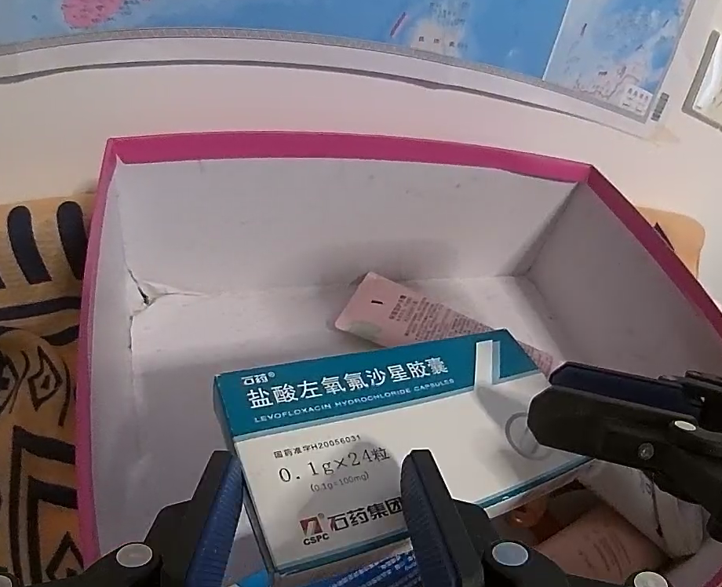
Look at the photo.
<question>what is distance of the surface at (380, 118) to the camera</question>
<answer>27.6 cm</answer>
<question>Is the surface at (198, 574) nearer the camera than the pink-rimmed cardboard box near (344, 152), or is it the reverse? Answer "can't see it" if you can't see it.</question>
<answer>the surface at (198, 574)</answer>
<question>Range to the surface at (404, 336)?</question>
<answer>27.2 cm</answer>
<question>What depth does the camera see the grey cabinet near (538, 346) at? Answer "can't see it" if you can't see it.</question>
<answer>can't see it</answer>
